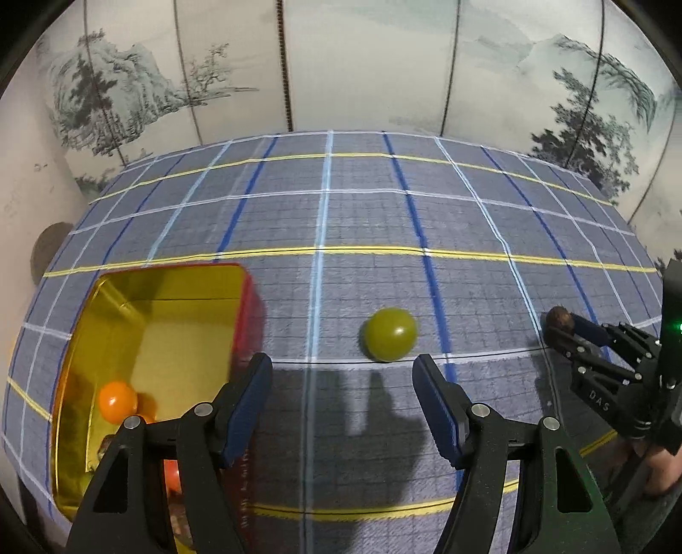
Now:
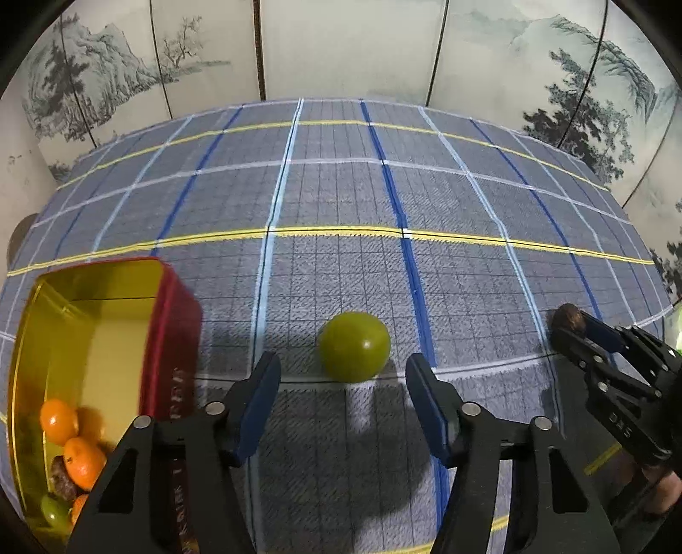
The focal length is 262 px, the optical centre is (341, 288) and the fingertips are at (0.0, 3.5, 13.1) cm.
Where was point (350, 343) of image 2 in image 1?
[390, 329]
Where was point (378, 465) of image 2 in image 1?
[409, 427]
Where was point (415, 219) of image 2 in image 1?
[433, 240]
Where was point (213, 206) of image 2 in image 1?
[266, 227]
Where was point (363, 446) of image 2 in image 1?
[397, 412]
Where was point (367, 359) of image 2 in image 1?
[401, 340]
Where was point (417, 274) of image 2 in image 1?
[436, 283]
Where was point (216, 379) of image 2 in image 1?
[279, 362]
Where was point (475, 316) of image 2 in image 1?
[481, 315]
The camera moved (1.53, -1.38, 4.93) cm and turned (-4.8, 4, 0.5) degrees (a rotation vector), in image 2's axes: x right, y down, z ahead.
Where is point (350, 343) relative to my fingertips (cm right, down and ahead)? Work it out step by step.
Same point in image 1: (390, 329)
Lens distortion: small
Corrected for the turn = (390, 329) rotated by (4.8, -4, -0.5) degrees = (371, 306)
Parallax in y = 306 - 343 = -37 px
Pixels from centre = 306 - 288 = 18 px
Depth = (focal length · move down - pixels from centre · move ahead) / parallax = (262 · (-1.38) - 18 · 4.93) / (-37) = (-361.56 - 88.74) / (-37) = -450.3 / (-37) = 12.2 cm
Right of the camera = (x - centre x) · depth / focal length = (350 - 341) · 12.2 / 262 = 0.4 cm
Down from the camera = (y - centre y) · depth / focal length = (343 - 288) · 12.2 / 262 = 2.6 cm
From the fingertips = (right, down, depth) - fingertips = (0.4, 2.6, 12.2) - (0.0, 3.5, 13.1) = (0.4, -0.9, -0.9) cm
Between the fingers? maybe
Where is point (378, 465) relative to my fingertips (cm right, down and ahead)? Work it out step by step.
Same point in image 1: (409, 427)
Lens distortion: too large to triangulate
Depth ≈ 11.4 cm
Right of the camera ≈ 2.0 cm
Down from the camera ≈ 9.3 cm
From the fingertips = (right, down, depth) - fingertips = (2.0, 9.3, 11.4) - (0.0, 3.5, 13.1) = (2.0, 5.8, -1.7) cm
Between the fingers? no
